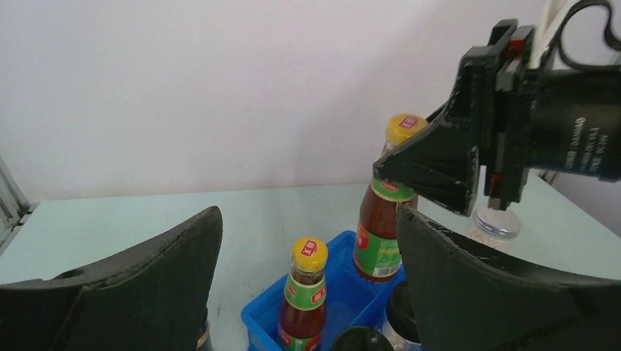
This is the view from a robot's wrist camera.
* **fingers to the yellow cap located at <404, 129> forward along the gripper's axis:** 9.3 centimetres.
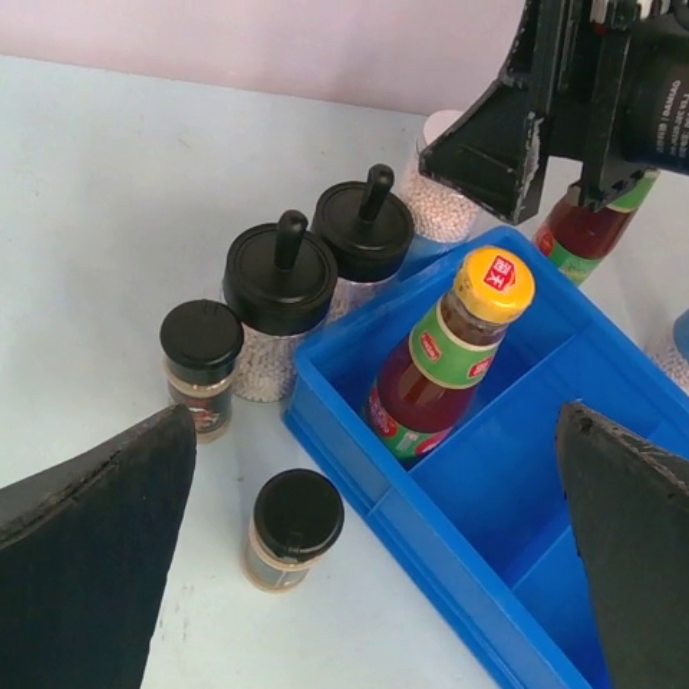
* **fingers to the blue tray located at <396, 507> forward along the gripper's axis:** 6.9 centimetres.
